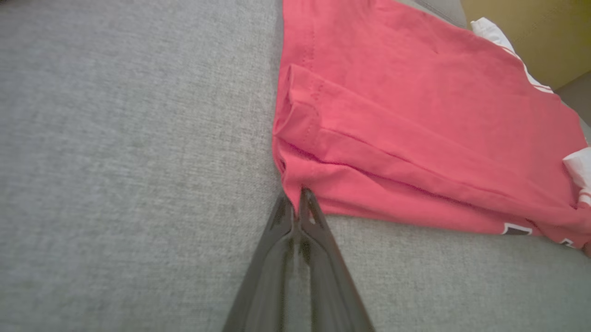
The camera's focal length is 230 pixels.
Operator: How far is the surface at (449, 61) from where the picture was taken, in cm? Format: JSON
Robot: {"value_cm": 19.7}
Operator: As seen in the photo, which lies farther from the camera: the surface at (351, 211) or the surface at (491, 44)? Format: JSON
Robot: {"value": "surface at (491, 44)"}
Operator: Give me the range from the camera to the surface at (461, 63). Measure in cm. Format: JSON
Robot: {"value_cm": 20.6}
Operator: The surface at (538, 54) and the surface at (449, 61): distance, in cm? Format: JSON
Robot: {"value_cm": 56.7}
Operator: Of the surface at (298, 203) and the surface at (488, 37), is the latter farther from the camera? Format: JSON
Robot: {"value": true}
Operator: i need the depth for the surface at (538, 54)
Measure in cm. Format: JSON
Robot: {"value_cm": 49.9}
